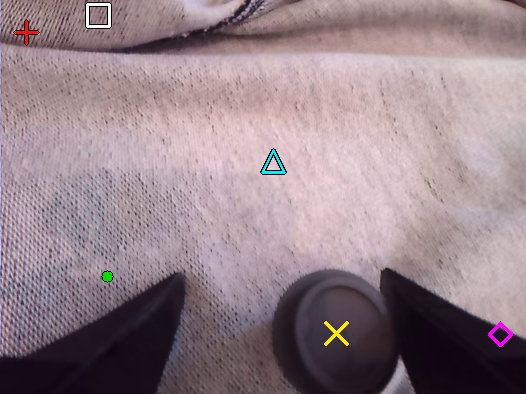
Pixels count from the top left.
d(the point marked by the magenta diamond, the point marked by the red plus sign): 175 mm
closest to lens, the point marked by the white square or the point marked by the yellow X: the point marked by the yellow X
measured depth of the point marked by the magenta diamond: 85 mm
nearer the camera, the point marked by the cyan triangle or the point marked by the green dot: the point marked by the green dot
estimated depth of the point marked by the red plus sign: 136 mm
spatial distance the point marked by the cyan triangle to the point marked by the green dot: 72 mm
